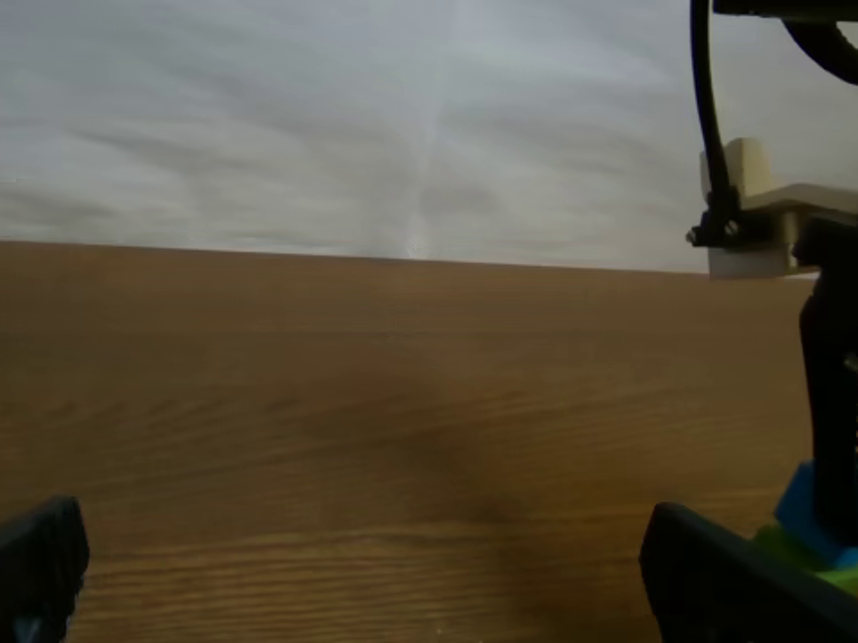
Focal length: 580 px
- Could you work out how far sideways the hand has to go to line up with the blue cube near x=799, y=506 (centimeters)? Just the number. Positive means right.
= 16.7
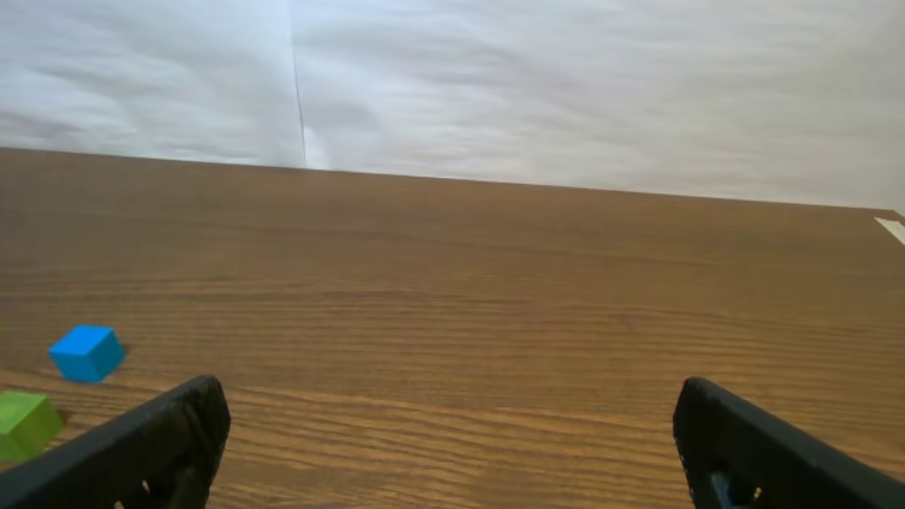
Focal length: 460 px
- Could you work out how far sideways the hand has to go to line up with the blue cube near x=85, y=352 (centimeters)? Just the number. Positive means right.
= -24.3
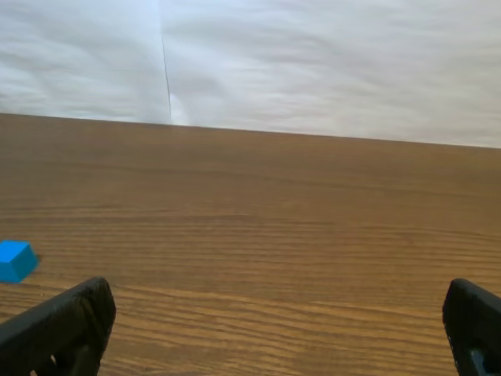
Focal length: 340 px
- Could you work out how far sideways the hand has to go to line up with the blue cube (centimeters)? Just the number. Positive means right.
= -24.4
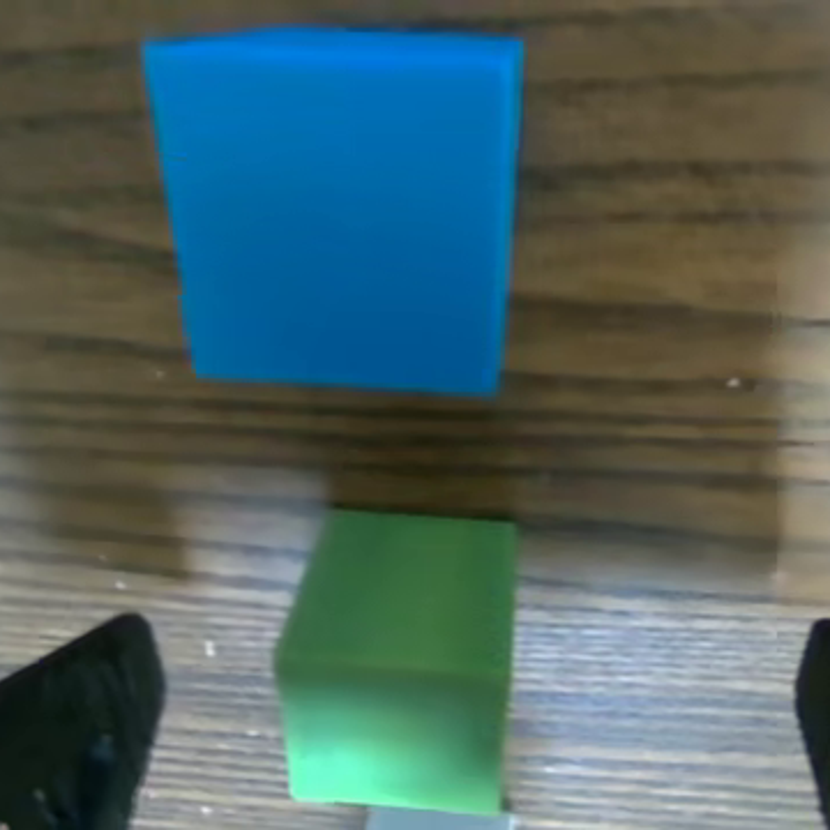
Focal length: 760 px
- Could you work out how far sideways the hand has to go to line up with the green cube near x=402, y=658 (centimeters)? Just the number. Use signs: + is right.
= -0.9
